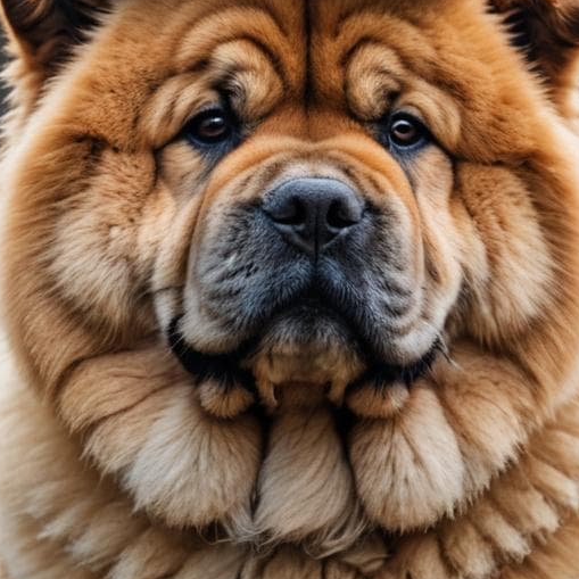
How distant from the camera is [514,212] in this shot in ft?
8.48

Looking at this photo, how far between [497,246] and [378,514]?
1.67ft

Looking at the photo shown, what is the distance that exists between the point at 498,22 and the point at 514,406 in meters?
0.70

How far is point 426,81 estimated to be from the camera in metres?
2.60

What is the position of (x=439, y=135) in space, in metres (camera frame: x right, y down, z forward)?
(0.26, -0.27, 2.59)

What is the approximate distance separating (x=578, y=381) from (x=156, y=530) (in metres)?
0.80

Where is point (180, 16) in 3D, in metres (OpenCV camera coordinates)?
(-0.19, -0.49, 2.63)

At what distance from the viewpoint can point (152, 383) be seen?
8.57 feet

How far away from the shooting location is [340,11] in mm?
2627

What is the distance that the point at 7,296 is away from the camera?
2653mm

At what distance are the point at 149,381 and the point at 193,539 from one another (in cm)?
29

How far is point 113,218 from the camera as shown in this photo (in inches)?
101

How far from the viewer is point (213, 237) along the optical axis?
8.03ft

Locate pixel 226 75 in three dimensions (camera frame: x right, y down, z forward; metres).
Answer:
(-0.11, -0.37, 2.59)

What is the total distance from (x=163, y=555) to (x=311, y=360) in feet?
1.48

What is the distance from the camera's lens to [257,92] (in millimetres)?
2601

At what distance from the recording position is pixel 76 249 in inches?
101

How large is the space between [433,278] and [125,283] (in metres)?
0.53
